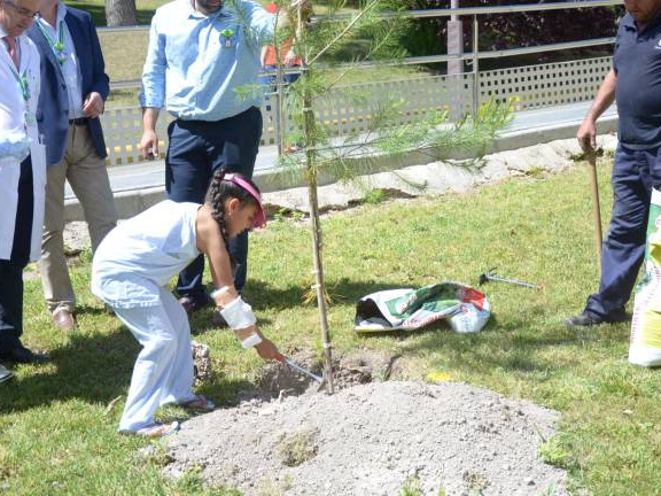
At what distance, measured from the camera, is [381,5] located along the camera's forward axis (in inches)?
164

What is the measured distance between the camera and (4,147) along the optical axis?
4386 millimetres

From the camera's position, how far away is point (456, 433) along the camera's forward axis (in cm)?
378

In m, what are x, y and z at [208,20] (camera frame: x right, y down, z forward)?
(-0.70, -1.30, 5.55)

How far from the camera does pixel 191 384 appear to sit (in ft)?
15.1

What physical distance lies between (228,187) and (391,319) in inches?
65.5

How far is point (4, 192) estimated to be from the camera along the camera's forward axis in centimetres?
483

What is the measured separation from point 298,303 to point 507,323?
4.41 feet

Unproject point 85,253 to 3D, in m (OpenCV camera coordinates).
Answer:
(-1.85, 0.04, 7.32)

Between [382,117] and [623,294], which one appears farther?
[623,294]

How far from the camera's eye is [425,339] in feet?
17.4

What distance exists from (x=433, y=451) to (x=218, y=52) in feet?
9.19

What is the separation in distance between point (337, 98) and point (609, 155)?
6.45 metres

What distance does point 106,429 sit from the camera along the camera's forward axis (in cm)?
432

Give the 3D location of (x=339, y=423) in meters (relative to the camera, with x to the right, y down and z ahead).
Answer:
(0.04, 0.71, 3.96)

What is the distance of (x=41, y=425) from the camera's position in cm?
440

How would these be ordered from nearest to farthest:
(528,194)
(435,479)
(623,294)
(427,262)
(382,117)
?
(435,479) < (382,117) < (623,294) < (427,262) < (528,194)

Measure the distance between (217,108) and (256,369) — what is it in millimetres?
1533

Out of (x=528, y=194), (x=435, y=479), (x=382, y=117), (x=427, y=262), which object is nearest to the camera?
(x=435, y=479)

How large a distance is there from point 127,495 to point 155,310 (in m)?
0.88

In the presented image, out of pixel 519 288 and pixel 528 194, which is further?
pixel 528 194

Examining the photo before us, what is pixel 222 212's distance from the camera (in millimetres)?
4159
